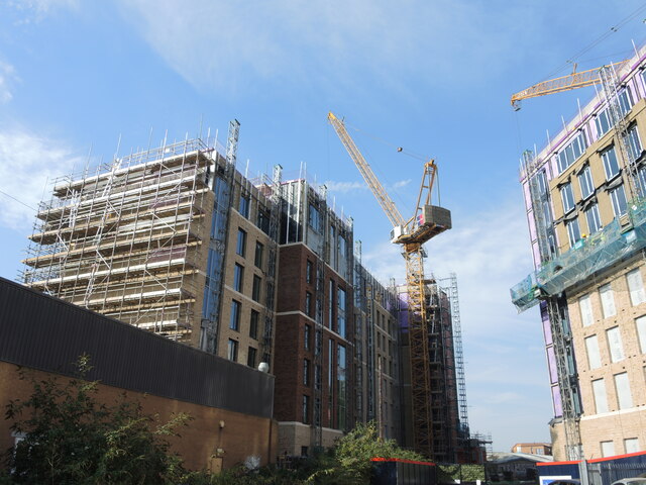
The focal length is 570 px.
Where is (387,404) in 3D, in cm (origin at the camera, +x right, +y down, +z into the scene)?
(856, 2164, 7550)

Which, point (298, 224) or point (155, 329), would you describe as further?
point (298, 224)

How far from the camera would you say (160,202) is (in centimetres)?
4262

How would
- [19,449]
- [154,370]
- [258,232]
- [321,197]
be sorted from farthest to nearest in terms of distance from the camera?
[321,197]
[258,232]
[154,370]
[19,449]

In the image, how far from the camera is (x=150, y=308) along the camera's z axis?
129 ft

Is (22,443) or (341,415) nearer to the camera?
(22,443)

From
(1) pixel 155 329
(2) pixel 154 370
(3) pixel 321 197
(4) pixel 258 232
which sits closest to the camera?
(2) pixel 154 370

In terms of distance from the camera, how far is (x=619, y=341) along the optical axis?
41156mm

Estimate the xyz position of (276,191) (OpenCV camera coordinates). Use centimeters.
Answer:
(-442, -480, 5322)

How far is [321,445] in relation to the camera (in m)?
47.7

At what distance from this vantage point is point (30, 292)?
18.9 m

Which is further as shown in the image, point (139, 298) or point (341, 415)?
point (341, 415)

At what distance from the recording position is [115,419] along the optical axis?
16422mm

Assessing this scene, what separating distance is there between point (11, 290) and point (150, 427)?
8304 millimetres

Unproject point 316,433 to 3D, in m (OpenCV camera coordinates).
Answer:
(-0.55, 16.10, 47.56)

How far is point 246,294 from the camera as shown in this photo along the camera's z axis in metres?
45.3

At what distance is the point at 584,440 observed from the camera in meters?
43.7

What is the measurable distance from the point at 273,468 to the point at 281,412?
15.7 meters

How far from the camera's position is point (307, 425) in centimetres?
4666

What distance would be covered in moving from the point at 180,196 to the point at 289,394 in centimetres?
1825

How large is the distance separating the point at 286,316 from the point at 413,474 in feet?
56.0

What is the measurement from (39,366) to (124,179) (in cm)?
2890

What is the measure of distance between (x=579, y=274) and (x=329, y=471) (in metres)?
27.4
